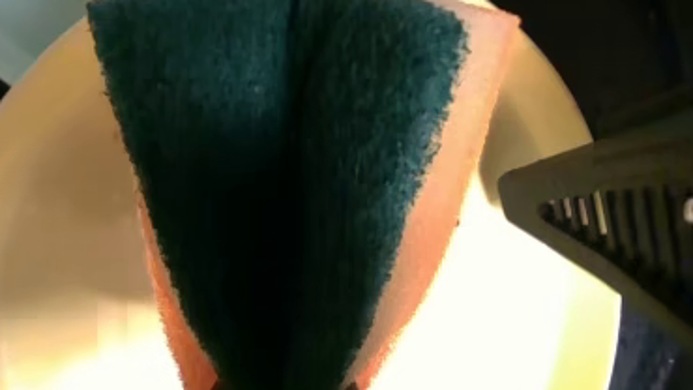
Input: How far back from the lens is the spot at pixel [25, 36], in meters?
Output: 0.156
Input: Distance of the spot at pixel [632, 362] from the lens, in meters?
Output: 0.236
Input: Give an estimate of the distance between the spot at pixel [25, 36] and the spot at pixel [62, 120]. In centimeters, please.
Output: 5.1
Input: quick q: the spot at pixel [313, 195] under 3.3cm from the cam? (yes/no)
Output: no
